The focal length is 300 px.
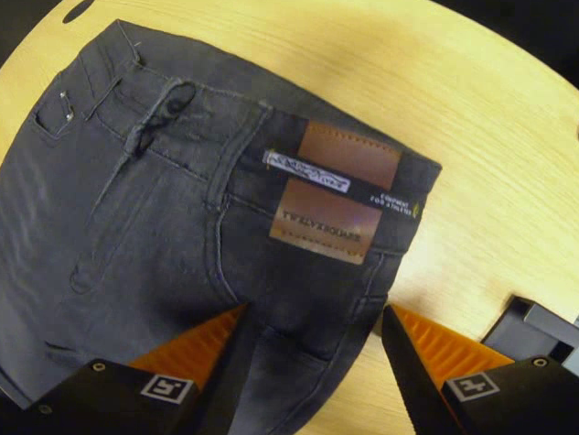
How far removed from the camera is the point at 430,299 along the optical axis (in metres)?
0.137

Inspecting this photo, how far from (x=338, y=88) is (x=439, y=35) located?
0.096 metres

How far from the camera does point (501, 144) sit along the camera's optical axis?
0.451 ft

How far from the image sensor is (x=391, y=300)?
140 mm

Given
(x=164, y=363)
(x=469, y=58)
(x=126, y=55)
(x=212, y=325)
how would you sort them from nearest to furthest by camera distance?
(x=164, y=363), (x=212, y=325), (x=469, y=58), (x=126, y=55)

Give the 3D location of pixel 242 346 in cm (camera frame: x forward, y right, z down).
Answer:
(11.9, -2.2, 6.6)

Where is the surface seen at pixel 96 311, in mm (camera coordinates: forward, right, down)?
(154, -128, 73)

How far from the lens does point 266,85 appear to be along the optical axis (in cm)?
15.6

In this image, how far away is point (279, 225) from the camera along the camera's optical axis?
146 mm

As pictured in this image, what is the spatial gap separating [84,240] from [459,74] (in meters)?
0.273

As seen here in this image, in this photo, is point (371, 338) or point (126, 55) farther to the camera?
point (126, 55)

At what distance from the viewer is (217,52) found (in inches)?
6.38

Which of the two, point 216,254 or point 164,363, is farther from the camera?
point 216,254

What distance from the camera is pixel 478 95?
0.141 m

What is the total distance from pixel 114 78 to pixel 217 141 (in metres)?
0.113

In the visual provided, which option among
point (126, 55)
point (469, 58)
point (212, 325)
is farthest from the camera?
point (126, 55)

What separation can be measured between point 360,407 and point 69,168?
262 mm

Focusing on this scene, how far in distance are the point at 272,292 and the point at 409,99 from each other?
14.4 cm

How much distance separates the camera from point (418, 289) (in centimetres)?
13.8

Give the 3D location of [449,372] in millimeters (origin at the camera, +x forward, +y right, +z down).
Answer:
(78, 54, 64)

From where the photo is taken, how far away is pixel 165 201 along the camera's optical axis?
0.153 metres

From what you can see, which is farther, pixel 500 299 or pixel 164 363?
pixel 500 299

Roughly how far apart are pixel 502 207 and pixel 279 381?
0.552 feet
